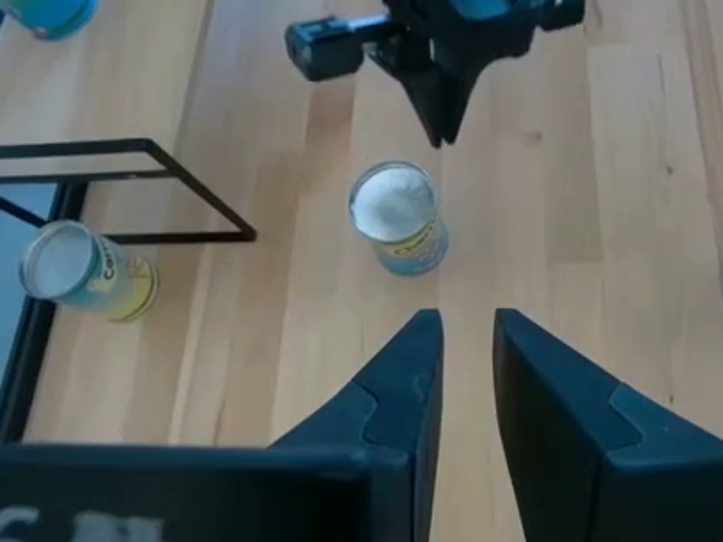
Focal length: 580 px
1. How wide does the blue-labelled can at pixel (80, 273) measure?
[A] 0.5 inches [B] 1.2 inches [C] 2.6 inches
C
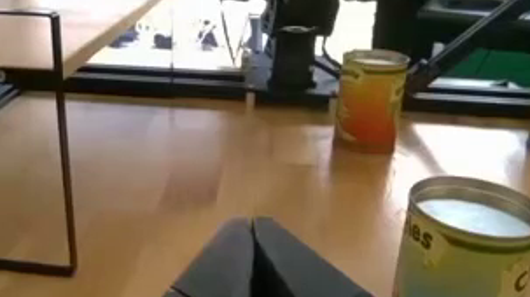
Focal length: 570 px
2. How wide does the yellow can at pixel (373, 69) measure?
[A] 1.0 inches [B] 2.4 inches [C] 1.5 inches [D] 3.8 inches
B
